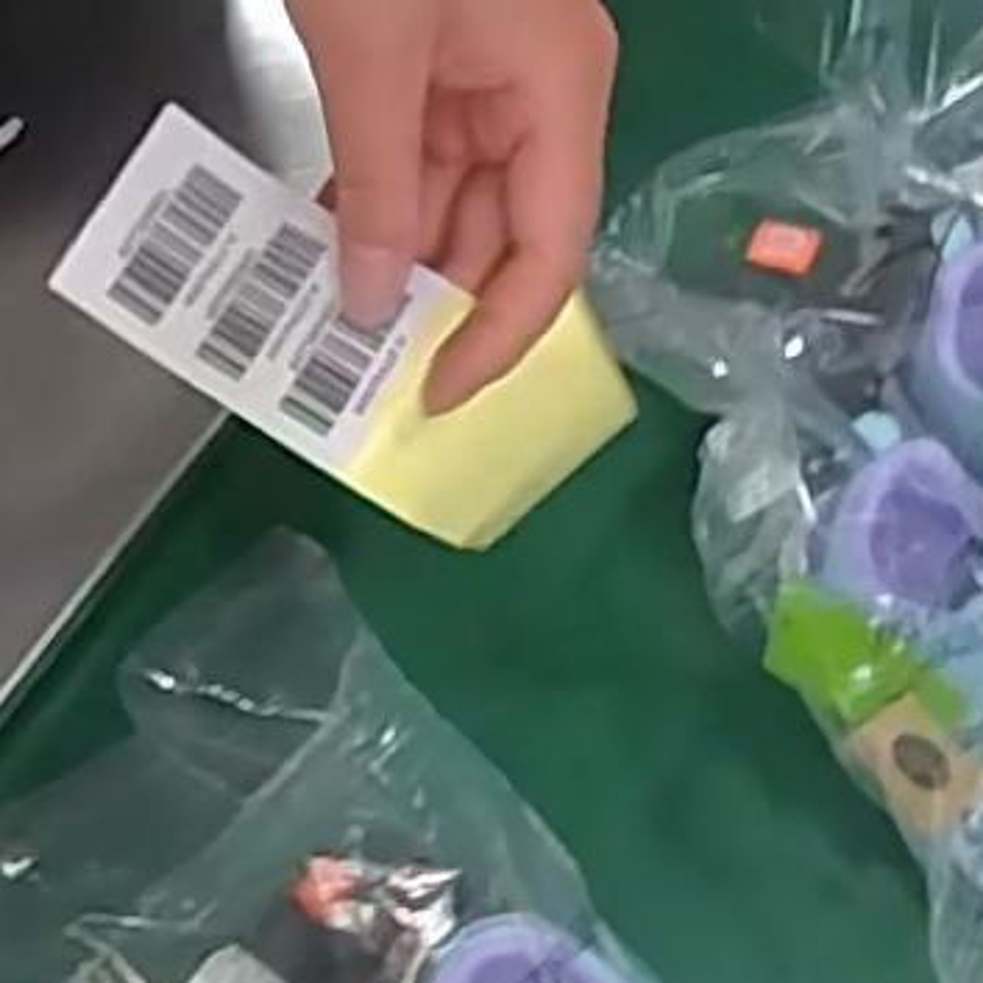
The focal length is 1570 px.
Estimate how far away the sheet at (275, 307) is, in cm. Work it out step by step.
Opposite edges: (119, 171), (584, 466)
Real size ~ 13.1 cm
Size in the image = sqrt((584 - 119)**2 + (466 - 171)**2) = 551 px
Distance = focal length * real size / size in the image = 1570 * 13.1 / 551 = 37.3 cm
